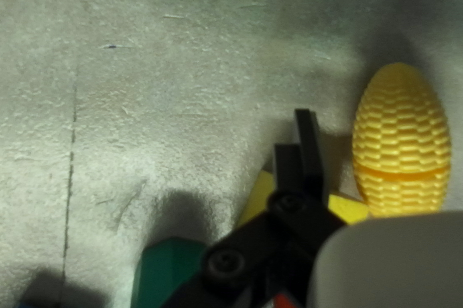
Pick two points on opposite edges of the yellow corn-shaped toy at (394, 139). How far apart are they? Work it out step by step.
True span ≈ 3.6 cm
Edges: (351, 142), (450, 136)
Apparent span = √((450 − 351)² + (142 − 136)²) = 99 px
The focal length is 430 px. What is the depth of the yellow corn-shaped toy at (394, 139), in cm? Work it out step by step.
Depth = focal length × true span / apparent span = 430 × 3.6 / 99 = 15.6 cm
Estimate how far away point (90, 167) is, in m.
0.18
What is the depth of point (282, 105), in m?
0.18
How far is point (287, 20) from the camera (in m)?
0.17
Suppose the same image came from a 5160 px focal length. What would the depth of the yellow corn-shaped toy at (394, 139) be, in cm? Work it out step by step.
Depth = focal length × true span / apparent span = 5160 × 3.6 / 99 = 187.6 cm
